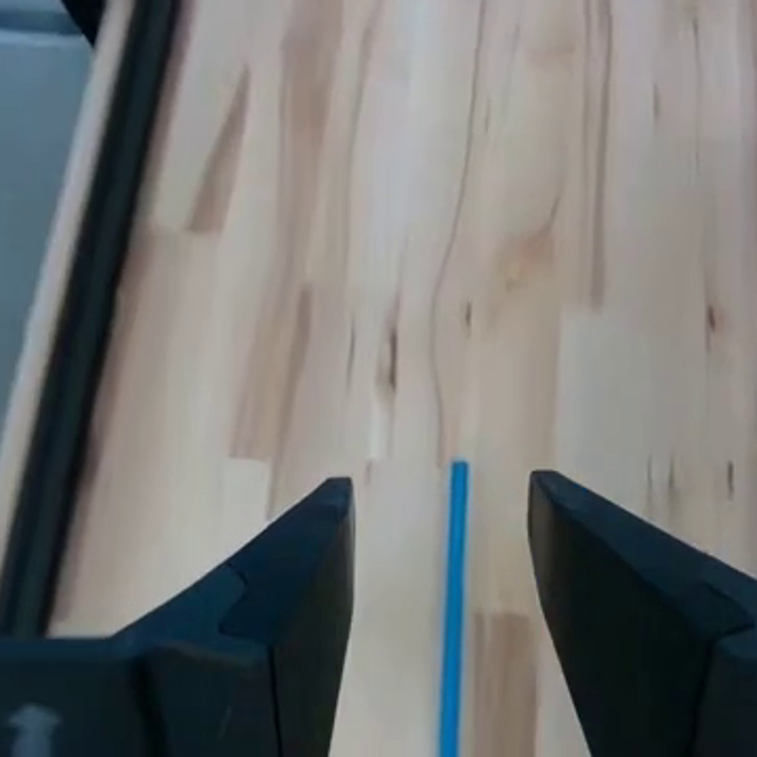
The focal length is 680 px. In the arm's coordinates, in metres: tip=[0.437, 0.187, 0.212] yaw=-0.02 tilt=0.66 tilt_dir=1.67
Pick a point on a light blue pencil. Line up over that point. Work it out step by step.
Light blue pencil: pixel (457, 610)
Going straight down, the gripper lands at: (444, 567)
Gap right in the image ≈ 0.005 m
Gap up in the image ≈ -0.018 m
Image right, in the arm's axes = (cos(yaw), sin(yaw)) = (cos(-0.02), sin(-0.02)) = (1.000, -0.020)
Image up, in the arm's axes = (-sin(yaw), cos(yaw)) = (0.020, 1.000)
Move = gap right × image right + gap up × image up = 0.005 × (1.000, -0.020) + (-0.018) × (0.020, 1.000) = (0.005, -0.018) m
Target = tip + move = (0.437, 0.187) + (0.005, -0.018) = (0.442, 0.169) m
Length of the move = √(0.005² + (-0.018)²) = 0.019 m
Lined up already (within 0.02 m)? 0.019 < 0.02, so yes
